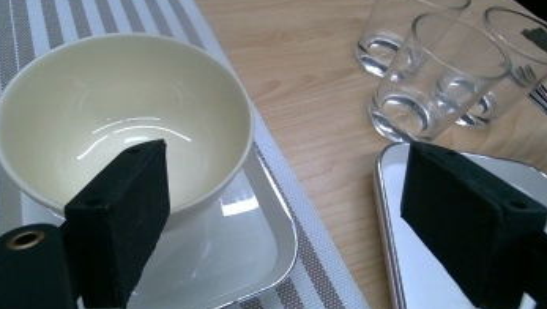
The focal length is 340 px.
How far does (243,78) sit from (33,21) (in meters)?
0.186

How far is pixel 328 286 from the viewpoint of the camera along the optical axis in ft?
0.691

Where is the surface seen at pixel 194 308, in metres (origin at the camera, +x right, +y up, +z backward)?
(-0.042, -0.081, -0.179)

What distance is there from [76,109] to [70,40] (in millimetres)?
117

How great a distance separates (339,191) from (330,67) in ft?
0.451

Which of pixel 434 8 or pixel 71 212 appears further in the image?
pixel 434 8

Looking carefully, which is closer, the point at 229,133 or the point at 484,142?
the point at 229,133

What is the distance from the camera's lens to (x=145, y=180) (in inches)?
3.21

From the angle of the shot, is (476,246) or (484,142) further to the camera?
(484,142)

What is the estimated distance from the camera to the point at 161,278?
0.619 ft

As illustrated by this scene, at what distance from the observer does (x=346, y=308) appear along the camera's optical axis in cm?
20.6

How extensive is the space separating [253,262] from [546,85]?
1.321 ft

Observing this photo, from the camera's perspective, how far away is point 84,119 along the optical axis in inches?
7.95

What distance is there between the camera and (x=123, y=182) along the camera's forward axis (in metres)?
0.073

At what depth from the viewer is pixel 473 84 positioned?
0.758 feet

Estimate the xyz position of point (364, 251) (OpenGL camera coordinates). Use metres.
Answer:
(0.059, -0.063, -0.230)

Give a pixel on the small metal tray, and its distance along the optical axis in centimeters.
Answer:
(249, 256), 20.7 centimeters

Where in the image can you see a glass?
(439, 71)

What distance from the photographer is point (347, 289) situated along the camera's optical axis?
8.36 inches
